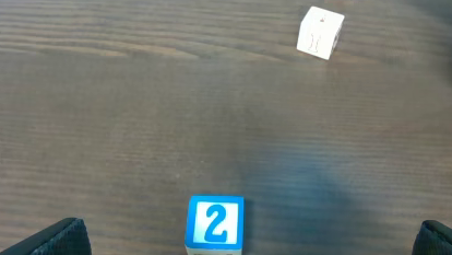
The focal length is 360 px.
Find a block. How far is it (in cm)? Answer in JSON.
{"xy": [215, 211], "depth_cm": 19.0}
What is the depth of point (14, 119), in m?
0.26
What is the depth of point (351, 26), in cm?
34.6
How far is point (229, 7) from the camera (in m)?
0.36
